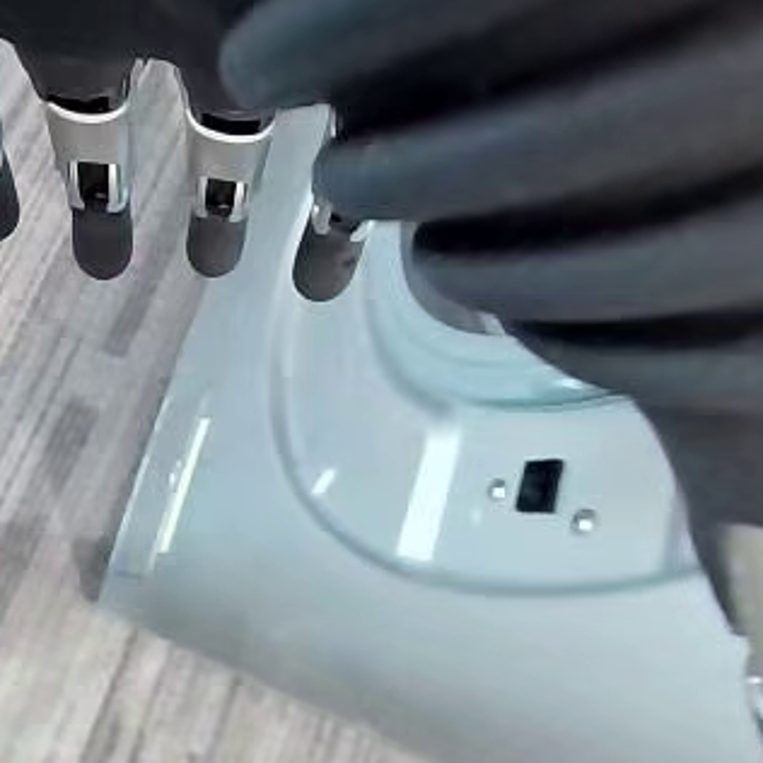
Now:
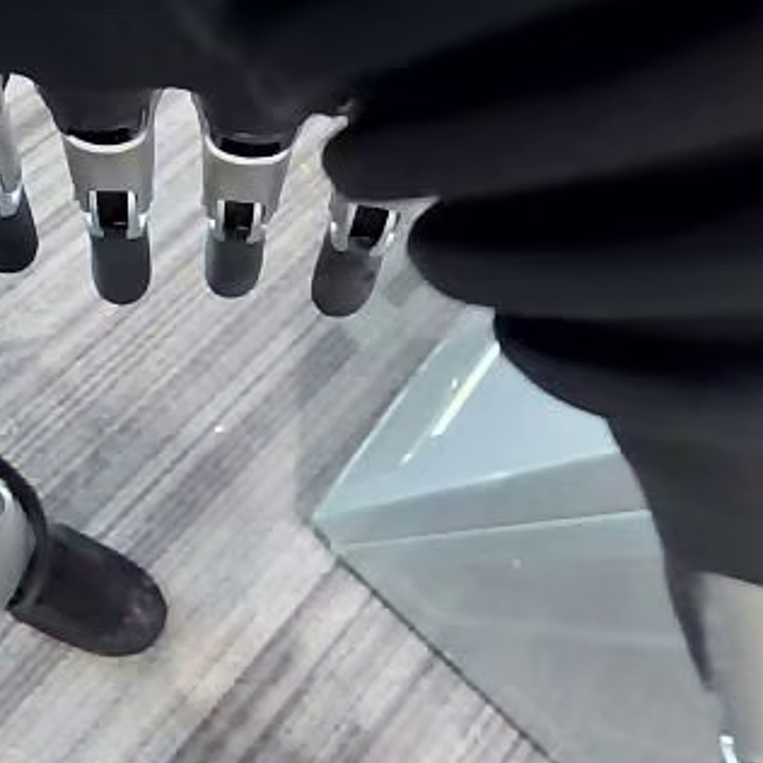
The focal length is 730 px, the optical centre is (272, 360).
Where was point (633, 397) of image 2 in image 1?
on the gripper
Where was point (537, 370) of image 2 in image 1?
on the gripper
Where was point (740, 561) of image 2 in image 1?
on the gripper
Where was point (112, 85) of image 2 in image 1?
on the gripper
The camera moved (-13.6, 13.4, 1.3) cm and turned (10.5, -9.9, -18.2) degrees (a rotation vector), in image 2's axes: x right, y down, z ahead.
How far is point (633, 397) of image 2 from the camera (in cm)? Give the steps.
Same point in image 1: it moves with the camera, so can't triangulate
Estimated depth ≈ 6.5 cm
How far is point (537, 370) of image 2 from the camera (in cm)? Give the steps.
Same point in image 1: it moves with the camera, so can't triangulate
Estimated depth ≈ 7.5 cm
